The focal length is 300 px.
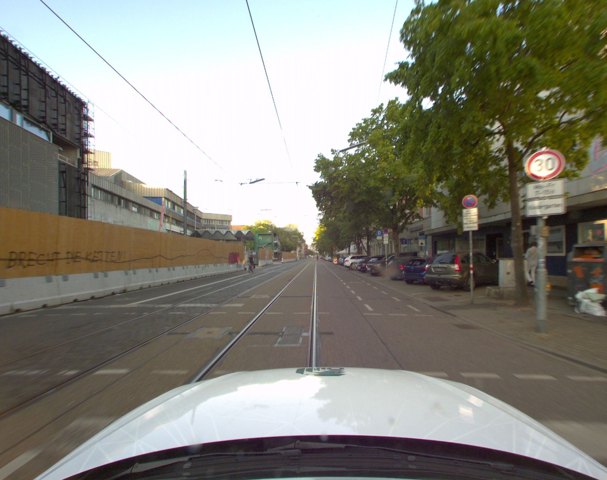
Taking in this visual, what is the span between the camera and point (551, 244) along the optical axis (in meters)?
15.1

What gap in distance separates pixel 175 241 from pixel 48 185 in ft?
68.5

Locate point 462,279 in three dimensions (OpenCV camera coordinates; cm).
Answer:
(645, 158, 1159)

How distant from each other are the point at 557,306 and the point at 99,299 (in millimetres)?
15674

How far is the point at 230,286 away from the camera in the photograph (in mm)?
15603

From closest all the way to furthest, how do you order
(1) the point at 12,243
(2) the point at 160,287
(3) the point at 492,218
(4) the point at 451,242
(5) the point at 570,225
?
1. (1) the point at 12,243
2. (5) the point at 570,225
3. (3) the point at 492,218
4. (2) the point at 160,287
5. (4) the point at 451,242

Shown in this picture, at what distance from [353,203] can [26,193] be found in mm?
28864

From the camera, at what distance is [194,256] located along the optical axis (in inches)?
863

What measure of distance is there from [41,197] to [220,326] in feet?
107

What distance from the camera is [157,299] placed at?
11046 millimetres

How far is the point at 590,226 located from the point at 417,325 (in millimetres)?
10615

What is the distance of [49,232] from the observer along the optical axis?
33.2 ft

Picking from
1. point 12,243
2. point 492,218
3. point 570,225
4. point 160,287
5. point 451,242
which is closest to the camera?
point 12,243

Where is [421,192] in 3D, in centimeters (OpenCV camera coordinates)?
(625, -243, 1540)

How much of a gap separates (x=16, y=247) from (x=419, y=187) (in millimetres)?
16446

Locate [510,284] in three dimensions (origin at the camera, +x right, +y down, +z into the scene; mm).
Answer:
(6912, 1464, 9486)

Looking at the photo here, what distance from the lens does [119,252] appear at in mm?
13534

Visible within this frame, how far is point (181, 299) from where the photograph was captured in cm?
1104

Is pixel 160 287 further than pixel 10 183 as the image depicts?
No

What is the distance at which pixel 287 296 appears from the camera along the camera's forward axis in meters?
11.2

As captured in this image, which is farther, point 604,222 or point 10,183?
point 10,183

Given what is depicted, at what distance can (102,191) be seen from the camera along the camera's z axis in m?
41.3

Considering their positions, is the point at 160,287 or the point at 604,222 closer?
the point at 604,222
